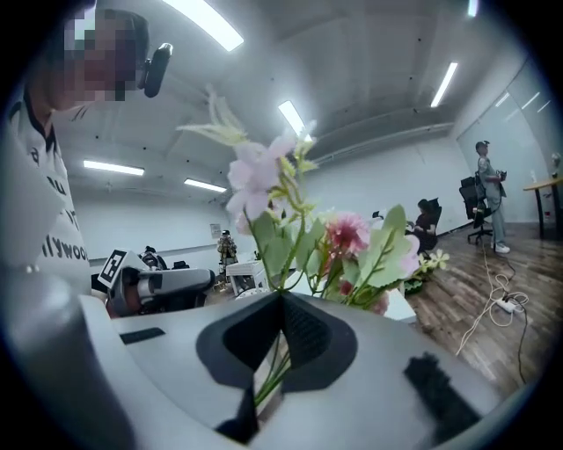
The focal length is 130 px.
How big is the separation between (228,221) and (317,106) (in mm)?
4893

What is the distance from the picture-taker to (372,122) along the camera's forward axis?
8.903ft

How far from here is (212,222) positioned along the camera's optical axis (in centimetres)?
457.9

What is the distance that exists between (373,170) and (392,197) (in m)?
0.87

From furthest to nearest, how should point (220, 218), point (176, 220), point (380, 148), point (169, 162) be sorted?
point (220, 218) > point (176, 220) > point (380, 148) > point (169, 162)

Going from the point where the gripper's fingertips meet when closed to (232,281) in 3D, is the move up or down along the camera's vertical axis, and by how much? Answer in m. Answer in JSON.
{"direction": "down", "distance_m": 1.250}

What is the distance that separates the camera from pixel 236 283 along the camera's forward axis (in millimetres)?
2943

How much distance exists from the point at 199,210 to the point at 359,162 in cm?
532.1

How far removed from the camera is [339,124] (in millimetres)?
3081

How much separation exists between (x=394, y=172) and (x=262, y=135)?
3.52 metres

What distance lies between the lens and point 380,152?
9.650 ft

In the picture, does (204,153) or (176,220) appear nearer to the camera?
(204,153)

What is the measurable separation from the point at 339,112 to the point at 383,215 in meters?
2.80

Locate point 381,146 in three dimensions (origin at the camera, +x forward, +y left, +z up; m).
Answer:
(2.922, -2.770, 2.242)

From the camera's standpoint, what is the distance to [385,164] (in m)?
2.89

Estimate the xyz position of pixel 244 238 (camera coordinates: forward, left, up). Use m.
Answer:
(4.809, 1.449, -0.486)

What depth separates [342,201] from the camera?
3.45 m

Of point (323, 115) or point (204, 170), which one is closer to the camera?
point (323, 115)

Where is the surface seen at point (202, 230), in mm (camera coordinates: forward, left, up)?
(4185, 2775, -178)

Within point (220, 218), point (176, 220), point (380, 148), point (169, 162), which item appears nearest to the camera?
point (169, 162)

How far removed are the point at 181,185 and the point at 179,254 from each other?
2.06 metres

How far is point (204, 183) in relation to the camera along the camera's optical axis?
2.96m

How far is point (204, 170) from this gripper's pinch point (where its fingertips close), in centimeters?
412.8

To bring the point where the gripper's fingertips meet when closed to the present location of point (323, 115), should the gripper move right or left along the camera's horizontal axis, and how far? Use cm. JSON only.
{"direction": "right", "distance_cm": 101.1}

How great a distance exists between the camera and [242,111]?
2060mm

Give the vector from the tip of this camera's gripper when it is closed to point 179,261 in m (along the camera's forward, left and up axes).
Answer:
(3.151, 3.053, -1.004)

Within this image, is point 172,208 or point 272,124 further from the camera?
point 172,208
